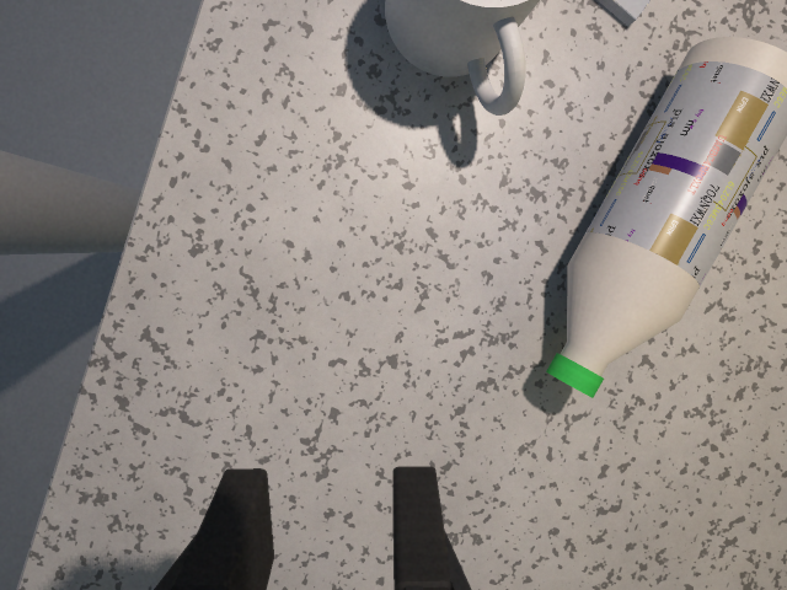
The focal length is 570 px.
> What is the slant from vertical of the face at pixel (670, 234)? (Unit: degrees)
76 deg
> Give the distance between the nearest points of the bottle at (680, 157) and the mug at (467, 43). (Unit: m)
0.078 m
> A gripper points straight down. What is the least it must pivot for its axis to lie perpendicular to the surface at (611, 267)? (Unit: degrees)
44 deg
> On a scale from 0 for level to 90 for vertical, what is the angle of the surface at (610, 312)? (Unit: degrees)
37 deg
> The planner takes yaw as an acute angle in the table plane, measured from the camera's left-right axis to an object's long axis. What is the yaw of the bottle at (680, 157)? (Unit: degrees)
61 deg
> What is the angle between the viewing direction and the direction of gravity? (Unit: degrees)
7 deg
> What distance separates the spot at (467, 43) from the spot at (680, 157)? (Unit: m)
0.127 m
